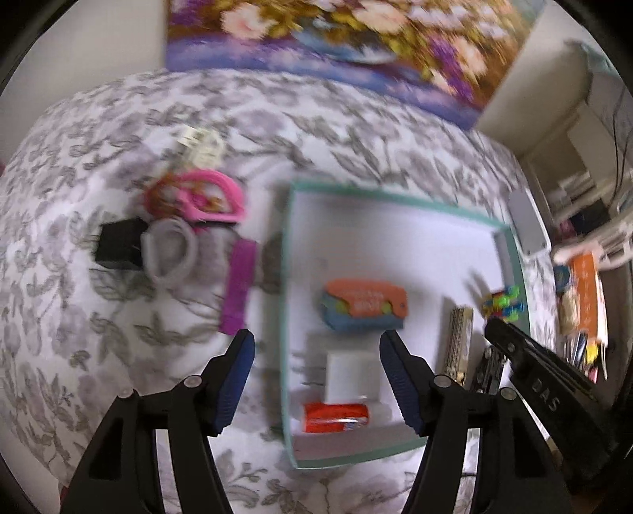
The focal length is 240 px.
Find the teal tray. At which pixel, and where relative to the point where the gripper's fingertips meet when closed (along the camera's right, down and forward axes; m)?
[286, 276], offset (-0.022, -0.031, 0.050)

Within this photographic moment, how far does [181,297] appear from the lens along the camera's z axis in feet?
0.608

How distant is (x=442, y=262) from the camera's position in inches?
9.52

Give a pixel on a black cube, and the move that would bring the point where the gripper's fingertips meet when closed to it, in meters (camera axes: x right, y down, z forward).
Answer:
[118, 246], offset (-0.169, -0.056, 0.027)

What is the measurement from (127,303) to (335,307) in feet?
0.616

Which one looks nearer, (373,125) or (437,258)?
(437,258)

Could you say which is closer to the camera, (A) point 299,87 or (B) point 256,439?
(B) point 256,439

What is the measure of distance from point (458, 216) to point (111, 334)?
0.388m

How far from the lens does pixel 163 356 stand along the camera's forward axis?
0.167 metres

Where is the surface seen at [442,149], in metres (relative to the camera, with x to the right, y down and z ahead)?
(0.193, -0.186, 0.299)

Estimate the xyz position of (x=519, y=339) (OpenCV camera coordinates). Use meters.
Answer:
(0.138, 0.045, 0.117)

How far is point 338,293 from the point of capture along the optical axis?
18.6 centimetres

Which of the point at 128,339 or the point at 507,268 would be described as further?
the point at 507,268

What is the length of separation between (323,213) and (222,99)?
0.775 ft

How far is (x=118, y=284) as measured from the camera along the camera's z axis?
174 mm

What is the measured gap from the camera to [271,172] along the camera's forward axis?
23.3cm

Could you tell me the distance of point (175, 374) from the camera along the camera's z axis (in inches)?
6.50

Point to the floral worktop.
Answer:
(78, 336)

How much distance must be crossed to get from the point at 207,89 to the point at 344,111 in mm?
213

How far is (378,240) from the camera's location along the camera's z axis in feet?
0.764
